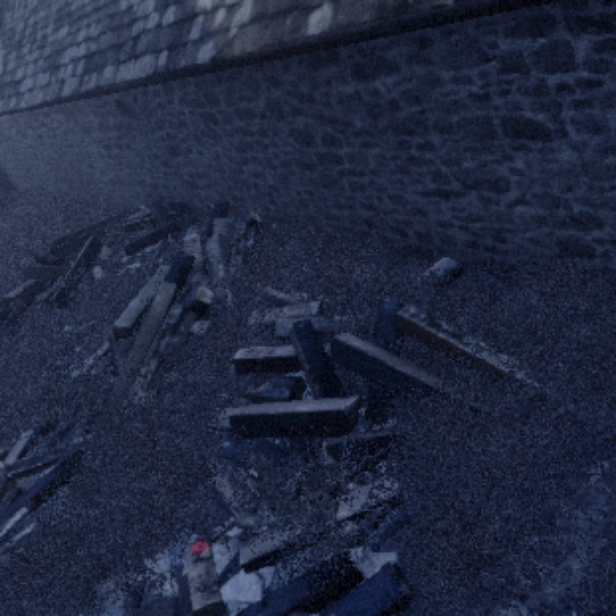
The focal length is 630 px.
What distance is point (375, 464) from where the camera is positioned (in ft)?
16.8

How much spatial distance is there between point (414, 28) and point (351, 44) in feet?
3.24

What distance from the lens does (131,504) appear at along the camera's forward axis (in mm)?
5674

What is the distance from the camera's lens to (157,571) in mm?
5527

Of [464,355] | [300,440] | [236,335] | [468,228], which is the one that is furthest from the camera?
[236,335]

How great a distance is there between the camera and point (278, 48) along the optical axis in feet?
18.9

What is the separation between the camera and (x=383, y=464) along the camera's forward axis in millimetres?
4899

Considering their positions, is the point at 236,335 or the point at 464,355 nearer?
the point at 464,355

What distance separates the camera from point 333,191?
7.25m

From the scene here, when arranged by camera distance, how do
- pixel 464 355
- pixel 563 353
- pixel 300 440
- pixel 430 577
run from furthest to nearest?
pixel 300 440
pixel 464 355
pixel 563 353
pixel 430 577

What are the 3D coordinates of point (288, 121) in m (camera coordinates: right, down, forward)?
(-0.22, -2.11, 6.88)

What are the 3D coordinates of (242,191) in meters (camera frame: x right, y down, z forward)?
(-0.92, -1.69, 8.88)

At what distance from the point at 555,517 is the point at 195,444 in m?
3.24

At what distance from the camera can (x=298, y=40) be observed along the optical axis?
17.9 ft

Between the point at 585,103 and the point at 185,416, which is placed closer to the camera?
the point at 585,103

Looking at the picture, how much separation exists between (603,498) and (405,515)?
126cm

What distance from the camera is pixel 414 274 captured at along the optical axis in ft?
21.3

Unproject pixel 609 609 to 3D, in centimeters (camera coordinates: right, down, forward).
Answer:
(163, 157, 374)

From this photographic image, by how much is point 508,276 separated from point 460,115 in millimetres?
1550

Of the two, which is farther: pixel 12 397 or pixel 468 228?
pixel 12 397

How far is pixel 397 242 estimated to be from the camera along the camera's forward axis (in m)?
7.10

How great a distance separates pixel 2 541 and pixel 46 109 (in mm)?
8899

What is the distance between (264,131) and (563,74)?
4003 mm
